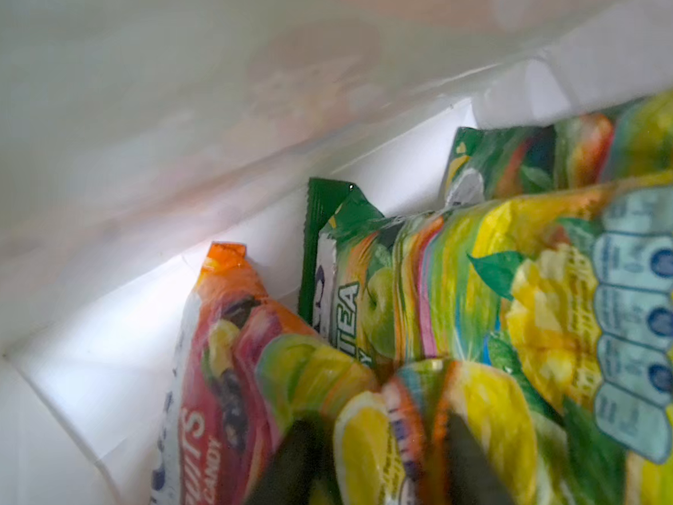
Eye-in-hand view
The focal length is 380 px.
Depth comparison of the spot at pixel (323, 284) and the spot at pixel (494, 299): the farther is the spot at pixel (323, 284).
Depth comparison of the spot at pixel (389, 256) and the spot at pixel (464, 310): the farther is the spot at pixel (389, 256).
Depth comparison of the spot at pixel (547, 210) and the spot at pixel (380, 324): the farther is the spot at pixel (380, 324).
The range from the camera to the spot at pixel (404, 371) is 0.093 m.
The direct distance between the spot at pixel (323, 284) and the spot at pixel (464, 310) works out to 0.071 m.
